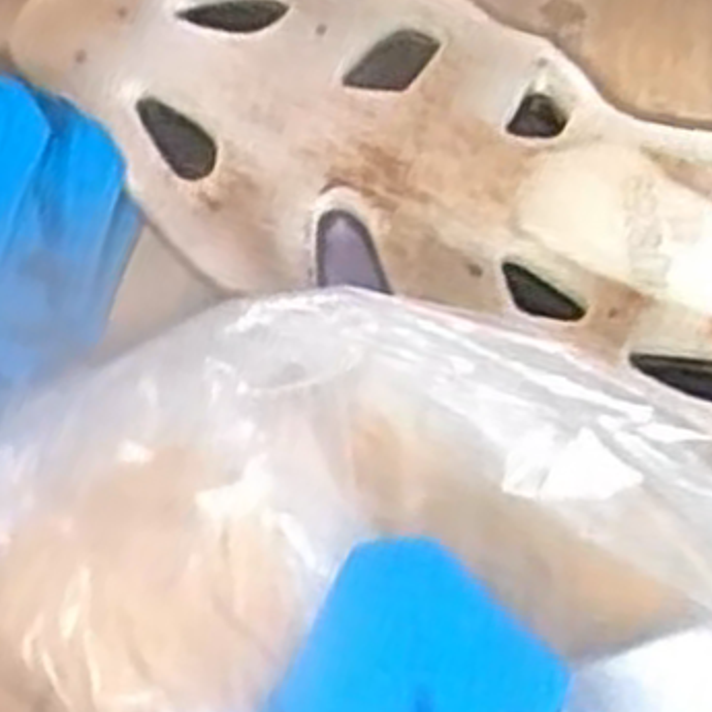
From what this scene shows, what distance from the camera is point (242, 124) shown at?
0.465 m

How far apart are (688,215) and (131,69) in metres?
0.165

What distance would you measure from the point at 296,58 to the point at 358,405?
0.396ft

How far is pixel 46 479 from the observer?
0.387 metres

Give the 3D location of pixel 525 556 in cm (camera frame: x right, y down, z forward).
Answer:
(4.4, 5.2, 42.7)

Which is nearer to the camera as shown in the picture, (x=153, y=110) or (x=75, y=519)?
(x=75, y=519)

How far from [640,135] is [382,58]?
0.079 m

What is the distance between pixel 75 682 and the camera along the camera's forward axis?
16.01 inches

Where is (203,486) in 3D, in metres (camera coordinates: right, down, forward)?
(-0.039, 0.033, 0.419)

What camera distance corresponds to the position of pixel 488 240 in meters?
0.450

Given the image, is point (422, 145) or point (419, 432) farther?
point (422, 145)

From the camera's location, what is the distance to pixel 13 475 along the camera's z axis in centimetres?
38.6

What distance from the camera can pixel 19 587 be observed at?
406 mm

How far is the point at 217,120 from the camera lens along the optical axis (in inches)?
18.40

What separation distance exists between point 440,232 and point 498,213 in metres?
0.017

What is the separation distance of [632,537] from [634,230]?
10.6cm

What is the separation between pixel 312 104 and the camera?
0.468 meters

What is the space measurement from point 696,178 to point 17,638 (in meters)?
0.226

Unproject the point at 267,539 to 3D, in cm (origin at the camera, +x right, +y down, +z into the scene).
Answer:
(-2.3, 4.8, 42.8)

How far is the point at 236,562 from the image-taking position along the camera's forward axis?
425 mm
